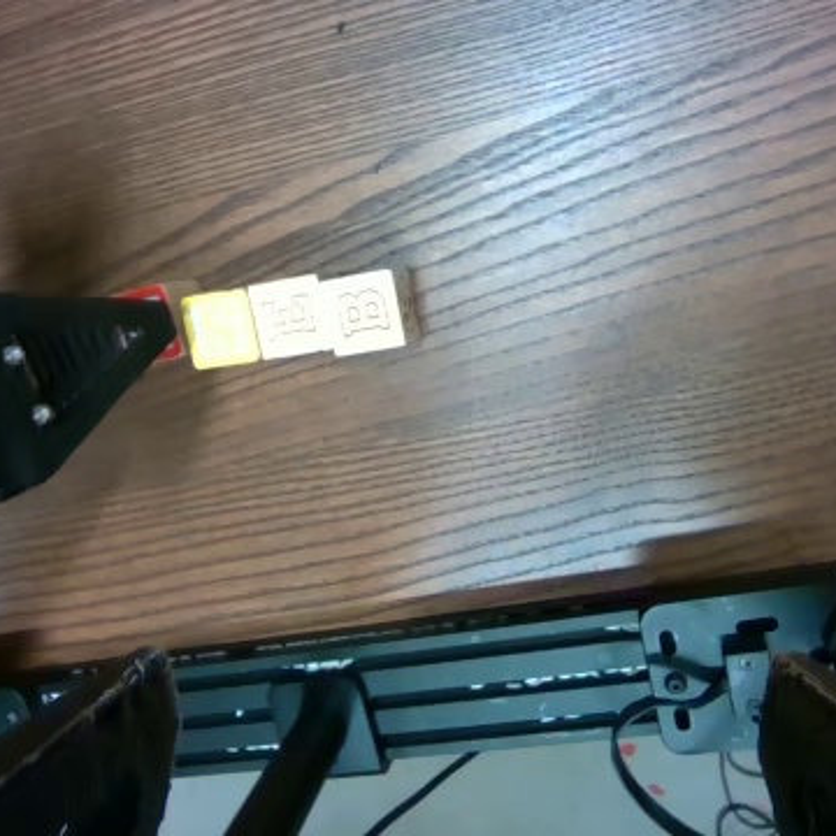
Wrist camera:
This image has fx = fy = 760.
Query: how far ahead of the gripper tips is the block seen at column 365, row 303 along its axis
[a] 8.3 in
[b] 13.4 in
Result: a
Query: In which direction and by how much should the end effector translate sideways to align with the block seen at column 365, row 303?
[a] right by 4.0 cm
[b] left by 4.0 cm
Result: b
